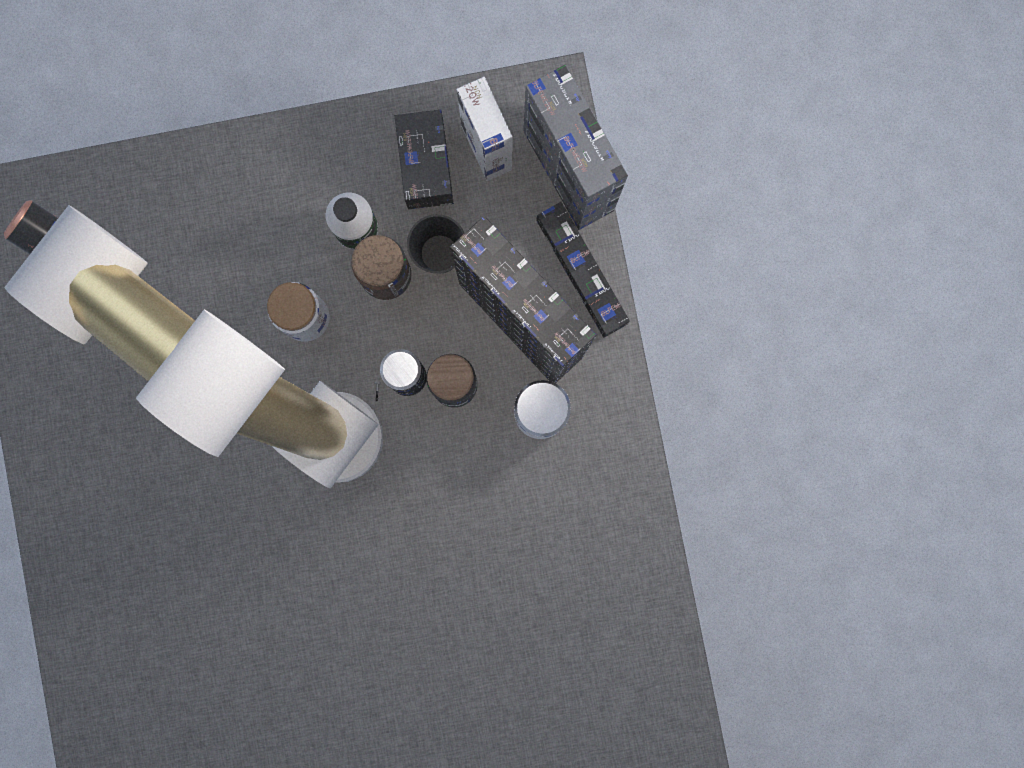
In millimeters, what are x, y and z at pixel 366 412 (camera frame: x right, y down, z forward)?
(-197, 39, 1837)

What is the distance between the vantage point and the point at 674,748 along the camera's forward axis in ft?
6.041

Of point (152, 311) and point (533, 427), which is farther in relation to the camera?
point (533, 427)

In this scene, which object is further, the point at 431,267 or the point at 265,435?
the point at 431,267

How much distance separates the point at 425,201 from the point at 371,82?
0.900 meters

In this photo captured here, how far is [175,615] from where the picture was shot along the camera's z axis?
1.852 meters

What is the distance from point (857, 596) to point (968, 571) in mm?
220

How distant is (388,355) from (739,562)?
43.84 inches

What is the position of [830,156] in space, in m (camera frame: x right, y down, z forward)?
(0.626, -0.447, 2.661)

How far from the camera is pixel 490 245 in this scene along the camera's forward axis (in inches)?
62.11

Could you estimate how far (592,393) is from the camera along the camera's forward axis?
6.152 feet

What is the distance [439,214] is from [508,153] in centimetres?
12.3

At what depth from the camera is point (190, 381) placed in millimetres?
1217

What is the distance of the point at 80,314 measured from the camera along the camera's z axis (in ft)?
4.262

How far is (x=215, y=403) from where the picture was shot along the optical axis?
122.2 cm

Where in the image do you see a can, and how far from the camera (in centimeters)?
(403, 372), 174.2 centimeters

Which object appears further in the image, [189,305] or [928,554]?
[928,554]

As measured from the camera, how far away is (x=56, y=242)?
130.7cm
